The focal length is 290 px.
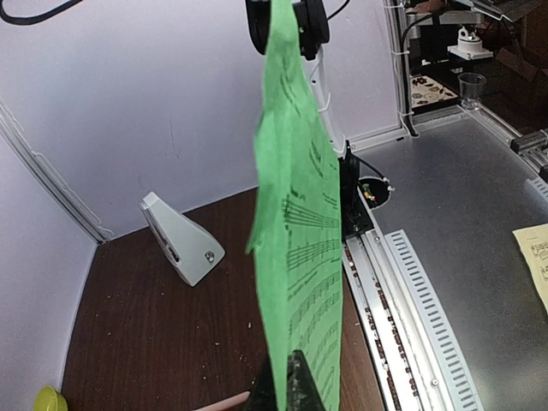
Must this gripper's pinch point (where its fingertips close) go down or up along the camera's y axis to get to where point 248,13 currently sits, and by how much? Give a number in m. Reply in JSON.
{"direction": "up", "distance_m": 0.308}

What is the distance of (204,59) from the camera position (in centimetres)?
55.7

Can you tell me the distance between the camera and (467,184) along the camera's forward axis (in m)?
0.527

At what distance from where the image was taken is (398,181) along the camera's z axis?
597 mm

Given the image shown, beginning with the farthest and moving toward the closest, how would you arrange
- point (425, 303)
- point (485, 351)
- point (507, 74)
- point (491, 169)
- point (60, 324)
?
1. point (507, 74)
2. point (60, 324)
3. point (491, 169)
4. point (425, 303)
5. point (485, 351)

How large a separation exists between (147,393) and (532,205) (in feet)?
2.743

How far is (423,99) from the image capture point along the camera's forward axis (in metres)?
0.785

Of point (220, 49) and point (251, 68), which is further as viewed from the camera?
point (251, 68)

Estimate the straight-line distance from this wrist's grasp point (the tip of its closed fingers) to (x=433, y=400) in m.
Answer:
0.358

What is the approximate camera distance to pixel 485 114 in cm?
66.1

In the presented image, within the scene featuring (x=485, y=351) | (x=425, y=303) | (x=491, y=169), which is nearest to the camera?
(x=485, y=351)

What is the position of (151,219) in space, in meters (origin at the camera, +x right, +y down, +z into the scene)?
(-0.235, 0.009, 0.482)

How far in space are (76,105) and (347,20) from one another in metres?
0.677

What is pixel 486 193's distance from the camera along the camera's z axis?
0.494m

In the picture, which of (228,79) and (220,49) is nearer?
(220,49)

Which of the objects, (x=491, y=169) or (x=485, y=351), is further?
(x=491, y=169)

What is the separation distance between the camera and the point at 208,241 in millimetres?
570

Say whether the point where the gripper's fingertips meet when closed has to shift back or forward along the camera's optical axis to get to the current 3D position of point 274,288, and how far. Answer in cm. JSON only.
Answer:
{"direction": "back", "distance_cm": 3.4}

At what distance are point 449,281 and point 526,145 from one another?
1.455 ft

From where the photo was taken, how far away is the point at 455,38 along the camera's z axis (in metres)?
0.953

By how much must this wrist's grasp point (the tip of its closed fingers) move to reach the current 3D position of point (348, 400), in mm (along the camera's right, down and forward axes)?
(93, 212, 253)

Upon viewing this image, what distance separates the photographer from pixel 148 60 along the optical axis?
1.748 feet

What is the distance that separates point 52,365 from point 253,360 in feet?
1.804

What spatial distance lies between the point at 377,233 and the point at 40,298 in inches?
32.68

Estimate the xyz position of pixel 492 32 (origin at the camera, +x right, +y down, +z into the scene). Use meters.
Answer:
(2.543, -2.199, 2.345)

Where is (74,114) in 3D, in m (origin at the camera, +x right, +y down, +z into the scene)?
(-0.531, -0.256, 0.575)

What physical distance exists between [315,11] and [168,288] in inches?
23.16
